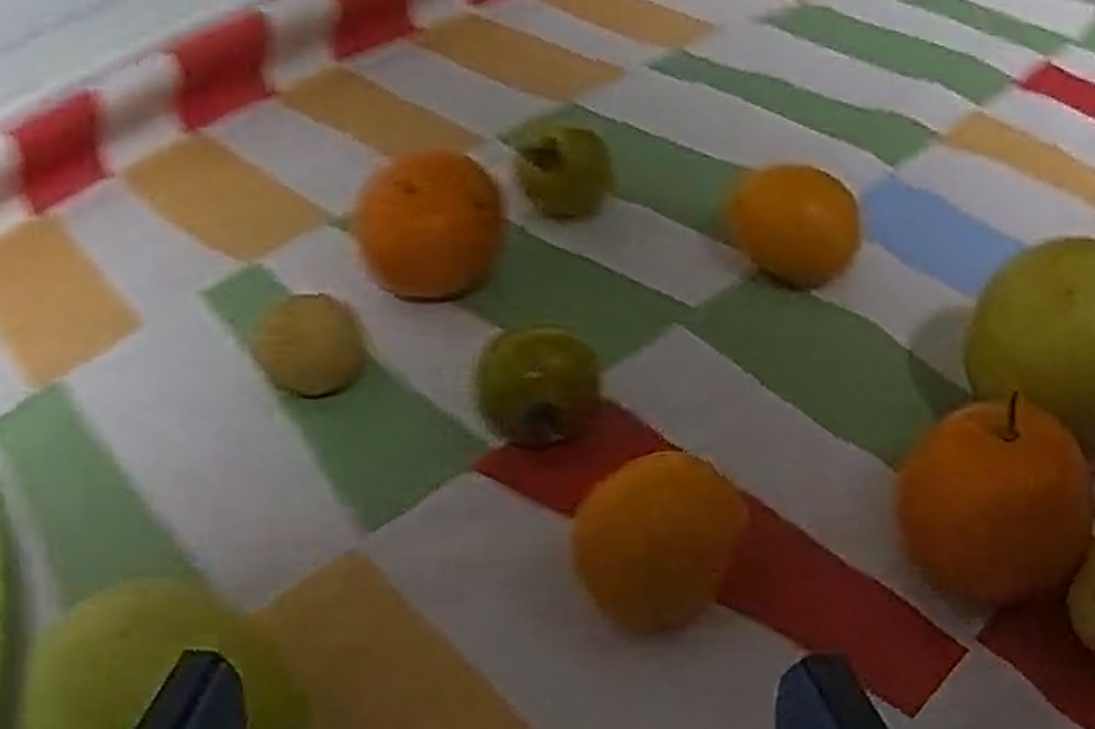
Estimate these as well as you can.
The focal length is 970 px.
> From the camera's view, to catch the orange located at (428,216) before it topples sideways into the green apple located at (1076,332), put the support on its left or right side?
right
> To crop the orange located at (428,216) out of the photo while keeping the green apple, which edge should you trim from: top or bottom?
top
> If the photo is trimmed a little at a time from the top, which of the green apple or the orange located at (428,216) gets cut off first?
the orange
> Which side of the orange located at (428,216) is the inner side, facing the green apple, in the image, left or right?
right
